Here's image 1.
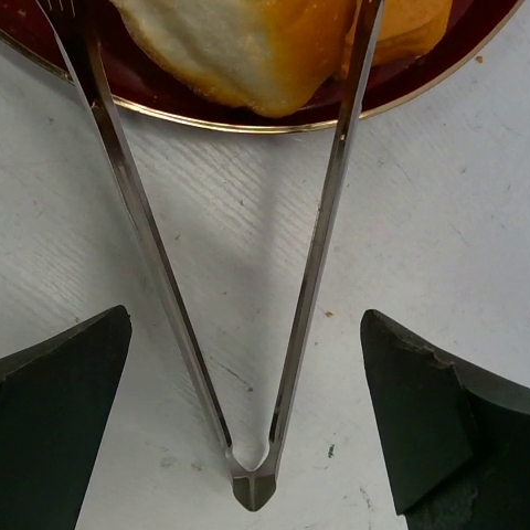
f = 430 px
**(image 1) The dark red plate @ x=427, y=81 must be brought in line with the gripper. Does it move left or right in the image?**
Left.

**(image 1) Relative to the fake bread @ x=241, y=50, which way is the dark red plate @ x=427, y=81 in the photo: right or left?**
Right.

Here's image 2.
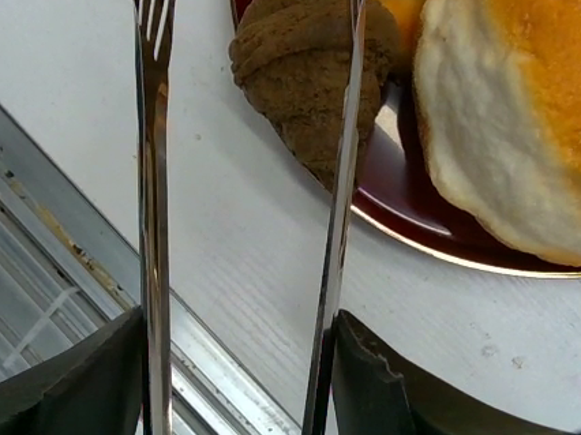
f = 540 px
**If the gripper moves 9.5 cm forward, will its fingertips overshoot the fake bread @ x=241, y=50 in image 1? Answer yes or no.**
Yes.

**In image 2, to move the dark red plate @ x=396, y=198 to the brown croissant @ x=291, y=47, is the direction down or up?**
Up.

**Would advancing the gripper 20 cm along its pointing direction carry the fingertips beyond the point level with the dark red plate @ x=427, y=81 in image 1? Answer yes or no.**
Yes.

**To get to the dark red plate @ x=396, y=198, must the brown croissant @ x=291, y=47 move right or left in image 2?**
Right.

